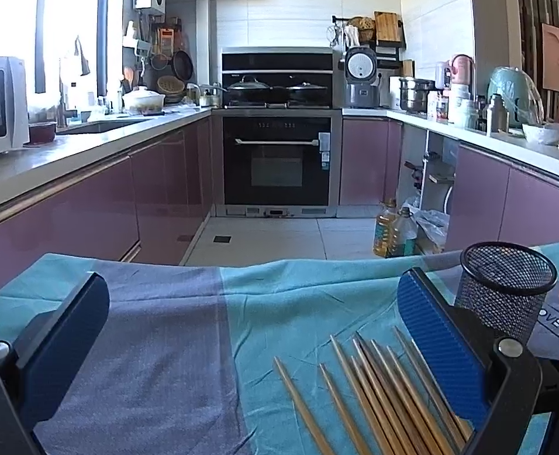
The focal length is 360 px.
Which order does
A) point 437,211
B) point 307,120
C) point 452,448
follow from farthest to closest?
point 307,120
point 437,211
point 452,448

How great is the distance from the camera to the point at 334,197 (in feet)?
8.049

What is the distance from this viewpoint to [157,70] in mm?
2346

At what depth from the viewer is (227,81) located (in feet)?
8.267

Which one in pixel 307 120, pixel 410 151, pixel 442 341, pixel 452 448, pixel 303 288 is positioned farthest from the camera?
pixel 307 120

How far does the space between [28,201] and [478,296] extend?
67.9 cm

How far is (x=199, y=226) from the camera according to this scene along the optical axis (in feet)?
7.112

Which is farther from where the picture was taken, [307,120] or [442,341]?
[307,120]

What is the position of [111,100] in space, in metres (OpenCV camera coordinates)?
(-1.028, -0.754, 1.931)

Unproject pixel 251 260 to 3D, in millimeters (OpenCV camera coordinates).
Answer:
(-149, 178, 1916)

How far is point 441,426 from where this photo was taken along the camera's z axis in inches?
8.42

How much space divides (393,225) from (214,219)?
1.213 metres

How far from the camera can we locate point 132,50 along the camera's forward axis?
6.486ft

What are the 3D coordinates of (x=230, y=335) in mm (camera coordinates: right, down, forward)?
(-41, 94, 299)

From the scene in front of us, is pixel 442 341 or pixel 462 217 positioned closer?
pixel 442 341

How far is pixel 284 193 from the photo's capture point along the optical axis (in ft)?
8.062

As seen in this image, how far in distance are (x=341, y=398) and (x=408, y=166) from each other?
1.987m

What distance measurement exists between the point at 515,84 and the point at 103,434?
1.853m

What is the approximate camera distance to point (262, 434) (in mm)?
213

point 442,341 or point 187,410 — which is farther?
point 187,410

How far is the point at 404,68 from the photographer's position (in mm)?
2447

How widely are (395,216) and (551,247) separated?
4.692ft

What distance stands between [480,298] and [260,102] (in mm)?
2301
